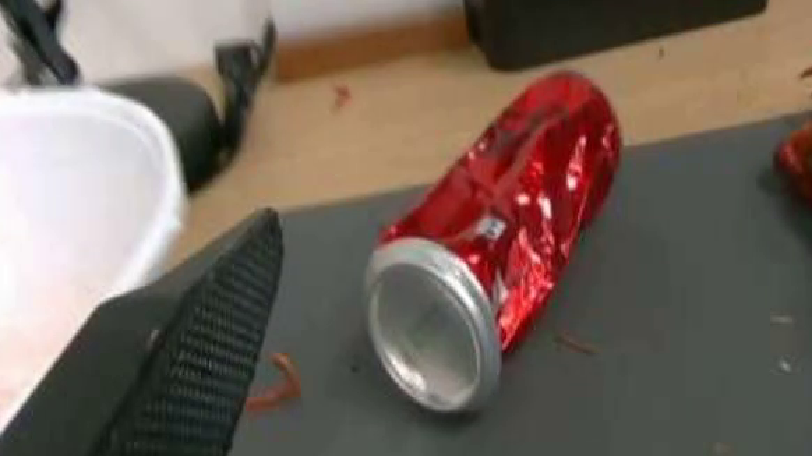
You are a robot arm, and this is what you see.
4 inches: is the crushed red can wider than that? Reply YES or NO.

NO

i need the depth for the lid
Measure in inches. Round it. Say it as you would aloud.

nine inches

